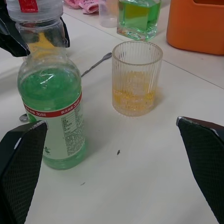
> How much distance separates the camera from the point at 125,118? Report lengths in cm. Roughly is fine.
It's 31 cm away.
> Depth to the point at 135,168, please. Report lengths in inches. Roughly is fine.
Roughly 10 in.
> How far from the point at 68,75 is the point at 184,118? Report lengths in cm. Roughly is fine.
The distance is about 11 cm.
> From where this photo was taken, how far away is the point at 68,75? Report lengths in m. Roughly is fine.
The camera is 0.17 m from the point at 68,75.
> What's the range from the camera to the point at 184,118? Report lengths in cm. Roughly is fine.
Somewhere near 10 cm.
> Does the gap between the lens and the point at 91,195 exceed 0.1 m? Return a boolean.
True
